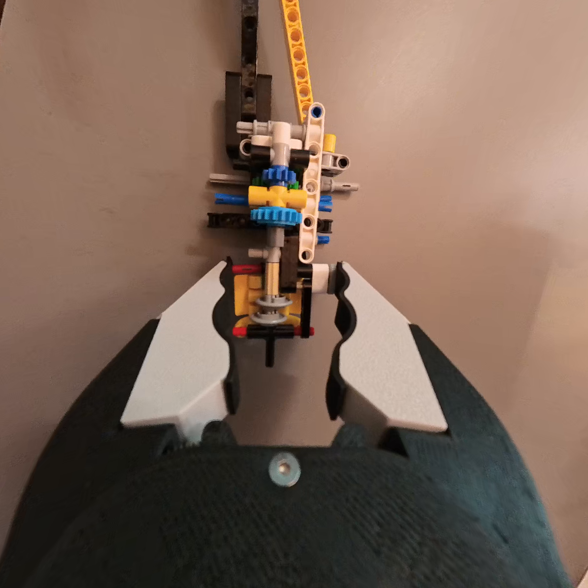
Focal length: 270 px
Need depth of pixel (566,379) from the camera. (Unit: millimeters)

217 mm.

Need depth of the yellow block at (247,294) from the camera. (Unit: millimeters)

144 mm.

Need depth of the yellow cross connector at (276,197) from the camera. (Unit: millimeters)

111 mm.

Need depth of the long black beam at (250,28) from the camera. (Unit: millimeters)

128 mm.

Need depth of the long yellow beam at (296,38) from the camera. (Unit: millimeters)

124 mm.

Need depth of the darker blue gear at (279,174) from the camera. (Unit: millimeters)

107 mm.

